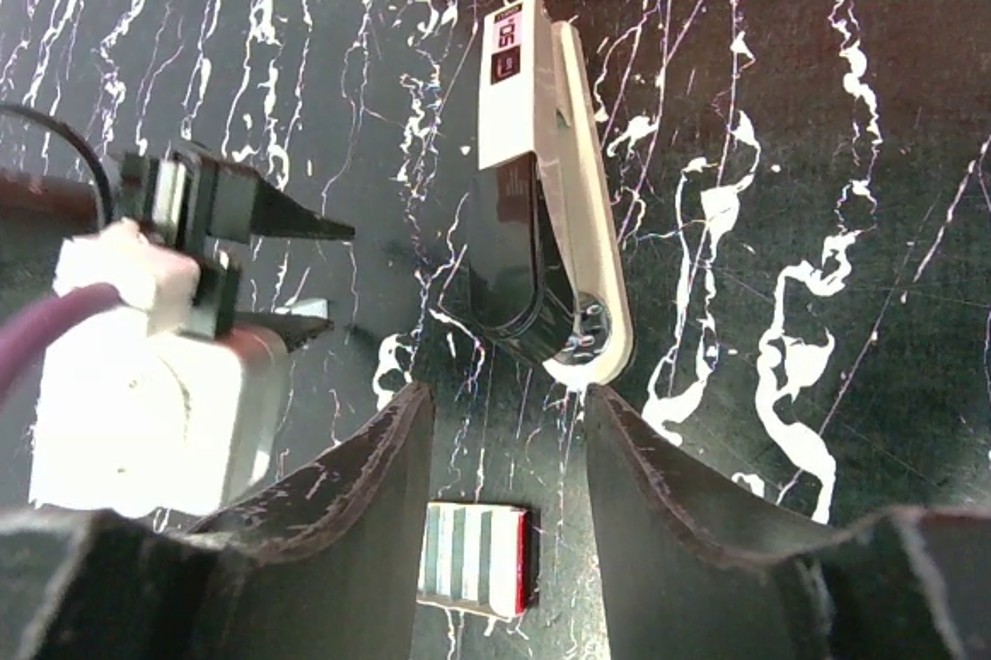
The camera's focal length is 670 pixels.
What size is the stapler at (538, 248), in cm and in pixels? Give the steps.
Physical size ≈ 14.7 cm
Edge pixels: (497, 13), (562, 382)
Size in the image = √((562 - 497)² + (382 - 13)²) = 375 px
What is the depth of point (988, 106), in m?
0.203
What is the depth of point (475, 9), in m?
0.316
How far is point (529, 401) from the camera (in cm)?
26.7
